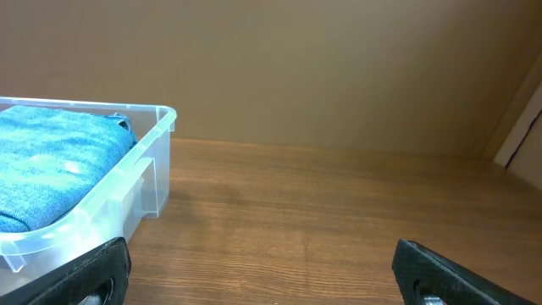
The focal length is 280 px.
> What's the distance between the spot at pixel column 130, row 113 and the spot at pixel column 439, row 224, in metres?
Roughly 0.491 metres.
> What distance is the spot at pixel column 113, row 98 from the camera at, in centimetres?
59.3 centimetres.
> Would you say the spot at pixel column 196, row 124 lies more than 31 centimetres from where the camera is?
yes
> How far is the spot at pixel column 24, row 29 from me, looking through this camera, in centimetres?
It's 52.7 centimetres away.
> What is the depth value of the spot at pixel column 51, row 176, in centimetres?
Approximately 25.2 centimetres.
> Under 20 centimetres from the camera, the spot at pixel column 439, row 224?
no
